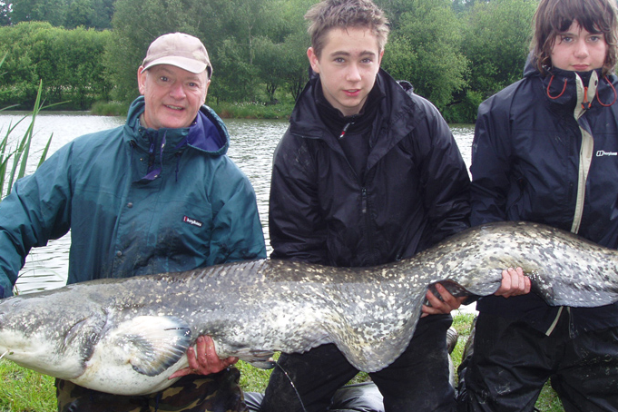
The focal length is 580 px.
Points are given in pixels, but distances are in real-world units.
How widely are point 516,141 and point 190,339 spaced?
2201 millimetres

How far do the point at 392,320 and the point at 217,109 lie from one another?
122 feet

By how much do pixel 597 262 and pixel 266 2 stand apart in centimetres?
4201

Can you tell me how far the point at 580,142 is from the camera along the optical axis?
3327 millimetres

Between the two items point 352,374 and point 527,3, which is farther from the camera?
point 527,3

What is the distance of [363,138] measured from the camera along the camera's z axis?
3.64 meters

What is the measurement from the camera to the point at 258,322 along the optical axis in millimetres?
3051

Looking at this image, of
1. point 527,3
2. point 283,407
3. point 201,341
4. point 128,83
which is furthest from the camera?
point 527,3

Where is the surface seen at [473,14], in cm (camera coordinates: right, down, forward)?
(1461, -1702, 5148)

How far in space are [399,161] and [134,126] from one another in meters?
1.61

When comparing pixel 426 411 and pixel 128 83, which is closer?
pixel 426 411

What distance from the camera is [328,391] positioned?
3703mm

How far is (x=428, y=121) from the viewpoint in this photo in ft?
11.9

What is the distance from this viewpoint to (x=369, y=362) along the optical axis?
3.19 meters

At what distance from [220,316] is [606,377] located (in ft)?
7.73

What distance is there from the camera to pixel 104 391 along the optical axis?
9.96 ft

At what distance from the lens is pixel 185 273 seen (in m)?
3.21

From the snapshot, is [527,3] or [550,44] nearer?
[550,44]

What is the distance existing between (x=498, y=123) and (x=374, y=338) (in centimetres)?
152

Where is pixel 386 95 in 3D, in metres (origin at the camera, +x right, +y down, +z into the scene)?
(0.48, -0.69, 3.63)

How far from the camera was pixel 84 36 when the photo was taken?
4826 centimetres

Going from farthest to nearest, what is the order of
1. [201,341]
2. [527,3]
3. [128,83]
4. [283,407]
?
1. [527,3]
2. [128,83]
3. [283,407]
4. [201,341]

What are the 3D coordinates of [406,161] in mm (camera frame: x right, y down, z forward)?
(608, -274, 3600)
